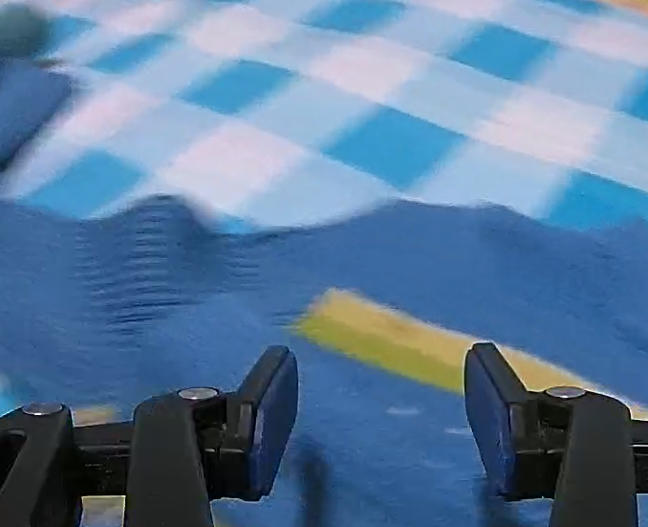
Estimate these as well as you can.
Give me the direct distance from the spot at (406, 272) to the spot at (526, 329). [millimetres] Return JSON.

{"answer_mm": 52}

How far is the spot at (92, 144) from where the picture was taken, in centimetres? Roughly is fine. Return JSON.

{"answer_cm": 38}

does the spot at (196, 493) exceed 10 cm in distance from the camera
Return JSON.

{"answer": false}

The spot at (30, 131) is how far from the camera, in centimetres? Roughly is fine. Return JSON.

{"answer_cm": 40}

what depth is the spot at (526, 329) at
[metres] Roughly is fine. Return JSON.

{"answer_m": 0.24}

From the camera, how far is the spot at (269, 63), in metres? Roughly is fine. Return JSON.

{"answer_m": 0.42}

